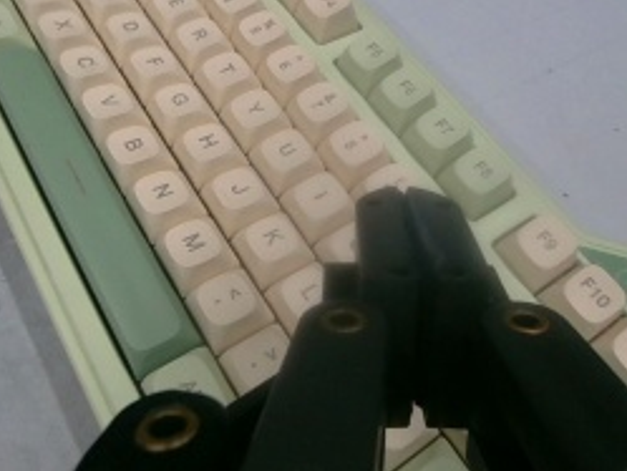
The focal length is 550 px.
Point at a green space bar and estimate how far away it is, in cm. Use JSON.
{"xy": [154, 333], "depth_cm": 13.3}
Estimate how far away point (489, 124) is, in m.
0.23
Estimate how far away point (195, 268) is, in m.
0.14
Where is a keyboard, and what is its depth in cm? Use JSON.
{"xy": [195, 99], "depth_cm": 17.2}
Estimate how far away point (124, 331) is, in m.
0.13
